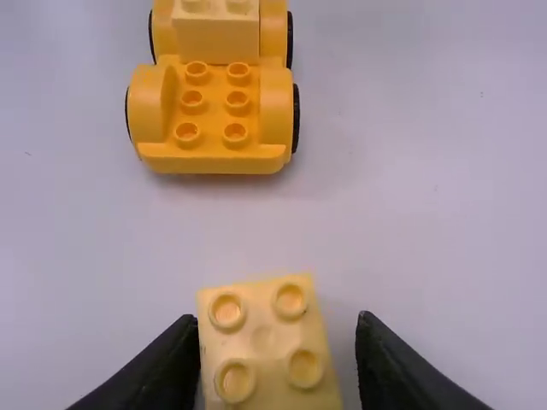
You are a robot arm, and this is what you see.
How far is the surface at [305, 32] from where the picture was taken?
18.5 cm from the camera.
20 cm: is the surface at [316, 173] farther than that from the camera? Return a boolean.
false
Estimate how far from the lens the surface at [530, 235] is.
12.7 cm or so.
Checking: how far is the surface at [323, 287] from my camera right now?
11.3 cm or so.
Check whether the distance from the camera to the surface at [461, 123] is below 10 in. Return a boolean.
true
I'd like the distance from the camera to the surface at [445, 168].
I'd estimate 14.1 cm.
